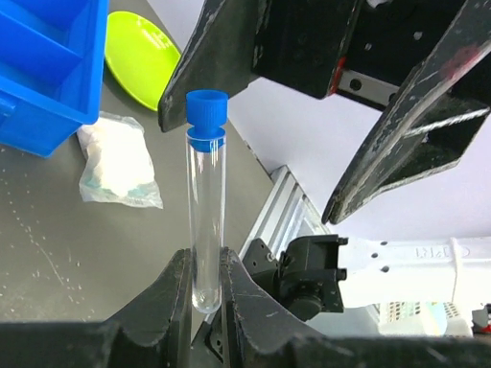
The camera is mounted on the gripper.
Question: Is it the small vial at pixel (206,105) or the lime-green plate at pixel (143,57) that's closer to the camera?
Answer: the small vial

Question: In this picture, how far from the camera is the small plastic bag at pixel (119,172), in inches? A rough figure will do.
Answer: 16 in

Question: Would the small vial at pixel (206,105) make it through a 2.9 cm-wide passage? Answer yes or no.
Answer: yes

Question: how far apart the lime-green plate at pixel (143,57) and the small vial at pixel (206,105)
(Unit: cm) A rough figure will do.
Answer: 46 cm

